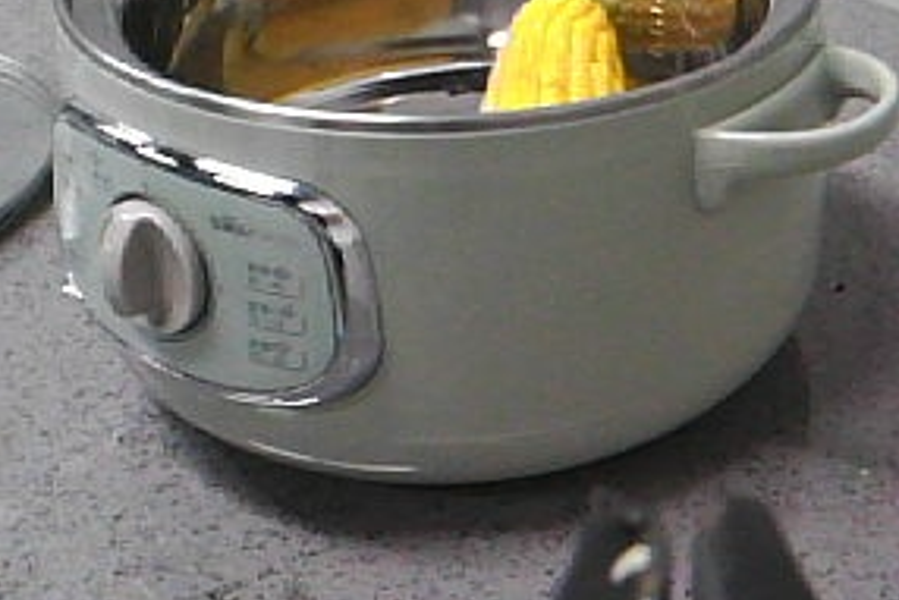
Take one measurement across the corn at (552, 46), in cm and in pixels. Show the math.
True size ≈ 4.1 cm
Edges: (496, 56), (614, 37)
Size in pixels = √((614 − 496)² + (56 − 37)²) = 120 px
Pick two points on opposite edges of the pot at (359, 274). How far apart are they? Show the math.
True size ≈ 22.9 cm
Edges: (55, 163), (843, 163)
Size in pixels = 843 − 55 = 788 px
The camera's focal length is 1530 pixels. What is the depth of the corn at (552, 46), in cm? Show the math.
Depth = focal length × true size / size in pixels = 1530 × 4.1 / 120 = 52.3 cm
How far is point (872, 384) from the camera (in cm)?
51.4
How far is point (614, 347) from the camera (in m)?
0.43
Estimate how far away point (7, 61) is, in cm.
71.8
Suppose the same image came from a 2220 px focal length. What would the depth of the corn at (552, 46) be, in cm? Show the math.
Depth = focal length × true size / size in pixels = 2220 × 4.1 / 120 = 75.8 cm
